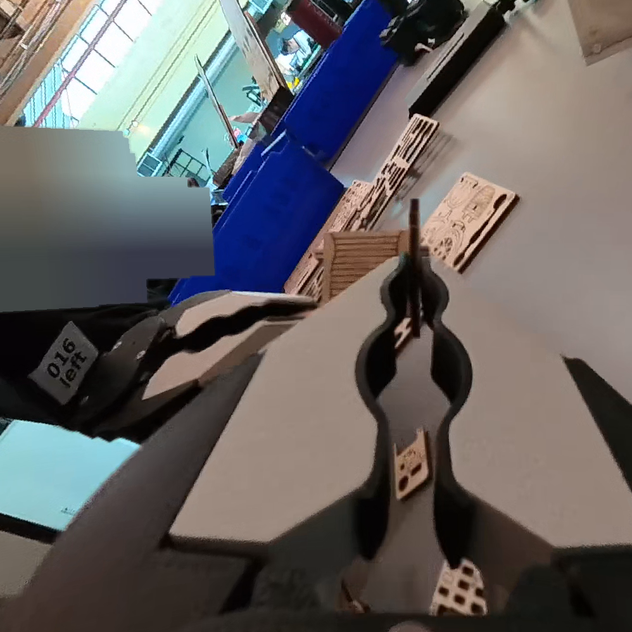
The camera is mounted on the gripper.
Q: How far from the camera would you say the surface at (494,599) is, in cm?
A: I'd say 8.5 centimetres.
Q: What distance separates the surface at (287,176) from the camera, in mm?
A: Its depth is about 665 millimetres.
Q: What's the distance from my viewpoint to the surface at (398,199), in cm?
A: Roughly 46.7 centimetres.
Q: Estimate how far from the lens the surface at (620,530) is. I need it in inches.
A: That's 2.3 inches.
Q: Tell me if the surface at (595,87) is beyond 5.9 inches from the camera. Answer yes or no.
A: yes
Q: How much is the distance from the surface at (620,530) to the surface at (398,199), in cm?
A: 43.2 centimetres
